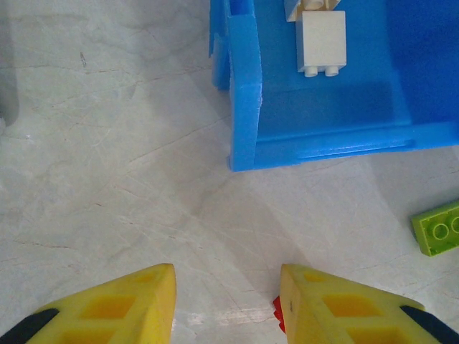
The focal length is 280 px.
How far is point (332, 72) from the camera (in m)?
0.207
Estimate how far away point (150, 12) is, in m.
0.208
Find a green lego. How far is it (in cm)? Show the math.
Position in the image: (435, 226)
Endpoints: (434, 209), (447, 249)
Span in the image = √((447 − 434)² + (249 − 209)²) = 42 px
Actual span ≈ 3.3 cm
Distance from the camera = focal length × actual span ÷ span in the image = 280 × 3.3 ÷ 42 = 22.0 cm
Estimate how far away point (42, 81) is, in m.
0.204
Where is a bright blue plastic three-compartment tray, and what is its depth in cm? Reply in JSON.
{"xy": [392, 100], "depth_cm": 21.8}
